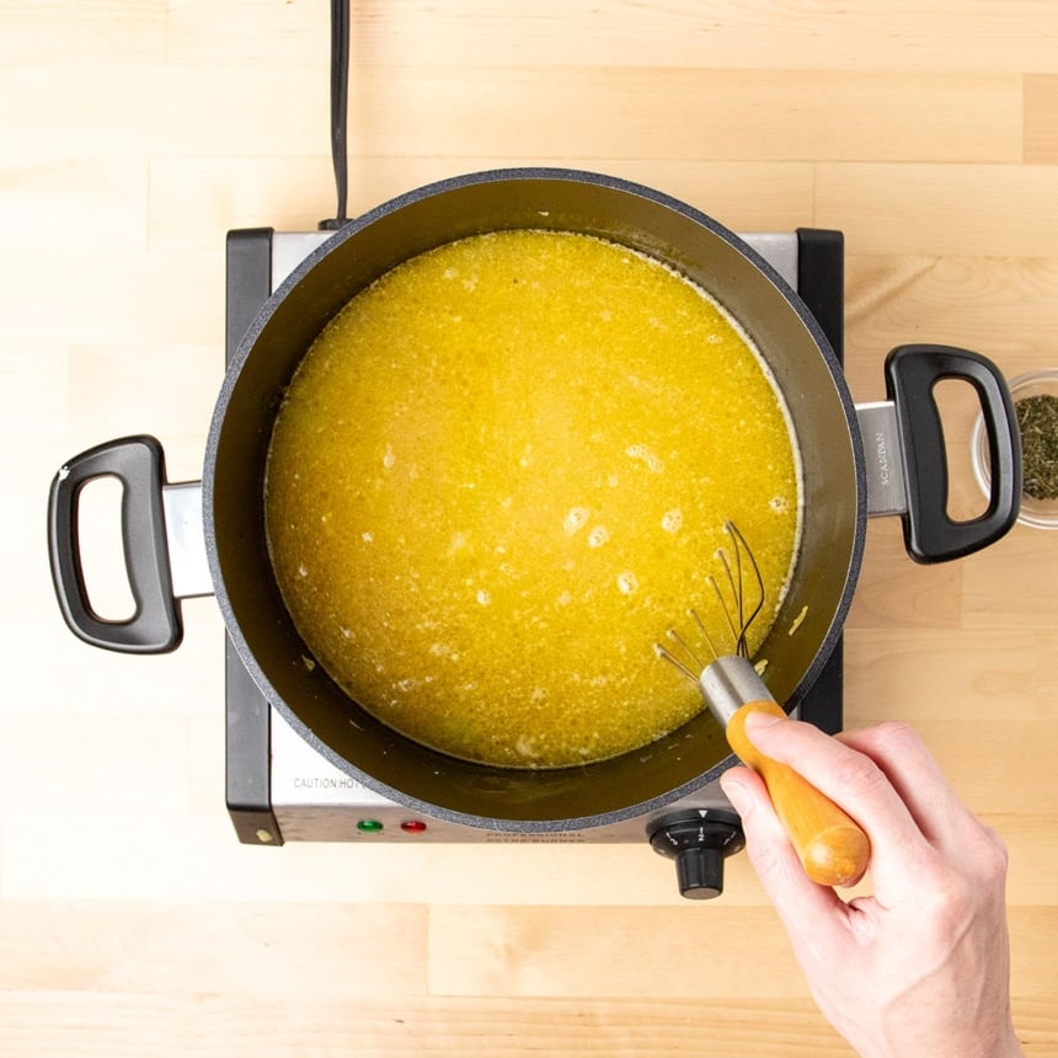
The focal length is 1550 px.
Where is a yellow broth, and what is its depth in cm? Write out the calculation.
Position in the image: (524, 492)
Endpoints: (388, 721), (661, 267)
Size in pixels = sqrt((661 - 388)^2 + (721 - 267)^2) = 530 px
Real size ≈ 24.3 cm
Depth = focal length * real size / size in pixels = 1550 * 24.3 / 530 = 71.1 cm
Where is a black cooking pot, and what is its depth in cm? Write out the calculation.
Position in the image: (662, 244)
Endpoints: (57, 568), (1009, 413)
Size in pixels = sqrt((1009 - 57)^2 + (568 - 413)^2) = 965 px
Real size ≈ 41.7 cm
Depth = focal length * real size / size in pixels = 1550 * 41.7 / 965 = 67.0 cm
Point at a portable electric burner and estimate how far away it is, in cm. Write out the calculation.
Position in the image: (354, 810)
Endpoints: (330, 839), (802, 229)
Size in pixels = sqrt((802 - 330)^2 + (839 - 229)^2) = 771 px
Real size ≈ 35.2 cm
Depth = focal length * real size / size in pixels = 1550 * 35.2 / 771 = 70.8 cm
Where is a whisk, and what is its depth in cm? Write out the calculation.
Position in the image: (751, 694)
Endpoints: (723, 527), (834, 883)
Size in pixels = sqrt((834 - 723)^2 + (883 - 527)^2) = 373 px
Real size ≈ 14.3 cm
Depth = focal length * real size / size in pixels = 1550 * 14.3 / 373 = 59.4 cm
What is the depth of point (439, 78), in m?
0.797
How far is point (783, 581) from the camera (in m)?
0.713
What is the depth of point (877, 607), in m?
0.790
